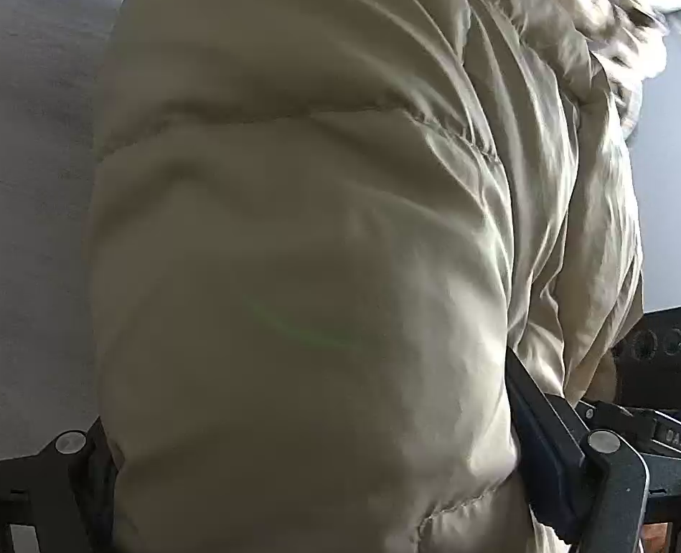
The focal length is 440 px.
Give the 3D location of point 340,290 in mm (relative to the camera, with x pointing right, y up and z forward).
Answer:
(0, -2, 72)

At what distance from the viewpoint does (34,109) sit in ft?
0.55

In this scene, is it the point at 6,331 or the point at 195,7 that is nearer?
the point at 195,7

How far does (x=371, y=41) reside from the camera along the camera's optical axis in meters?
0.08

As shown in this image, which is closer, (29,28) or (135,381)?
(135,381)

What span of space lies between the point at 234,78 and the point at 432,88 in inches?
1.65

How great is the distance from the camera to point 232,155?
0.253 ft

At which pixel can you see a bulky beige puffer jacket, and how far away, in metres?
[334,173], 0.077 metres

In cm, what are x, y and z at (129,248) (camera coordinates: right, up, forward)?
(-4.0, 0.5, 7.8)

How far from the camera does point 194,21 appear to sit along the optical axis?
3.20 inches

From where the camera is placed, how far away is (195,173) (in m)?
0.08

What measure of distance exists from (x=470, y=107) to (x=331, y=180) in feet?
0.14

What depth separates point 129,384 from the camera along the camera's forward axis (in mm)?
74

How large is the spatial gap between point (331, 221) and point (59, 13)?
23.1 cm

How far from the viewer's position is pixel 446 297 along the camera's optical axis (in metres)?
0.08

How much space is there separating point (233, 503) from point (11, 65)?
0.739ft

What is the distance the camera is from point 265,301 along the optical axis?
7.1 cm
